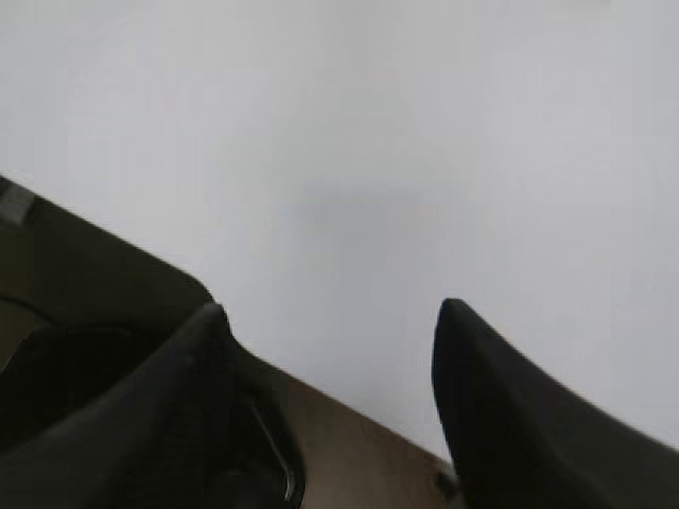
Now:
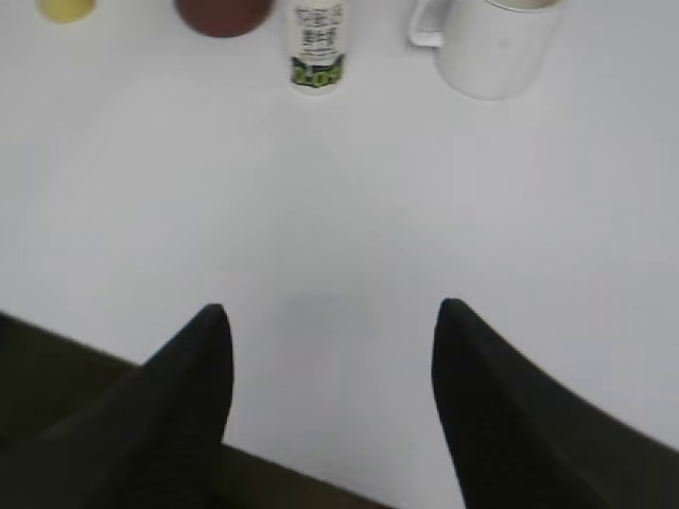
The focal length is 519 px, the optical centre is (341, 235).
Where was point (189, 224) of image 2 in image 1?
[234, 110]
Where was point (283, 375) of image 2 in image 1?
[325, 284]
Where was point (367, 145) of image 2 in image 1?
[440, 33]
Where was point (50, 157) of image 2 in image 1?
[85, 17]
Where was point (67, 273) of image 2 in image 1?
[106, 152]
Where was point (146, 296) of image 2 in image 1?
[188, 186]
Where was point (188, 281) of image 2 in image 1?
[231, 174]
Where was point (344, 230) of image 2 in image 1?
[402, 134]
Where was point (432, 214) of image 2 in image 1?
[503, 124]
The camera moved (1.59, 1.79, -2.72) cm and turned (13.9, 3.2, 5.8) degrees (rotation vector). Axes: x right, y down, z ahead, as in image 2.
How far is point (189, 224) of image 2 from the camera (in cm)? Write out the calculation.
In image 1: (234, 110)
Lens distortion: small
Corrected for the turn = (234, 110) rotated by (-13.9, -3.2, -5.8) degrees = (201, 250)
Disparity in y = 250 − 224 = 26 px
Pixels from centre = 250 − 235 = 15 px
Depth = (focal length × move down − pixels from centre × move ahead) ÷ disparity = (519 × 1.79 − 15 × (-2.72)) ÷ 26 = (929.01 − (-40.8)) ÷ 26 = 969.81 ÷ 26 = 37.3 cm
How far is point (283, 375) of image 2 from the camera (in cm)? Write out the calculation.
In image 1: (325, 284)
Lens distortion: small
Corrected for the turn = (325, 284) rotated by (-13.9, -3.2, -5.8) degrees = (306, 420)
Disparity in y = 420 − 375 = 45 px
Pixels from centre = 420 − 235 = 185 px
Depth = (focal length × move down − pixels from centre × move ahead) ÷ disparity = (519 × 1.79 − 185 × (-2.72)) ÷ 45 = (929.01 − (-503.2)) ÷ 45 = 1432.21 ÷ 45 = 31.8 cm
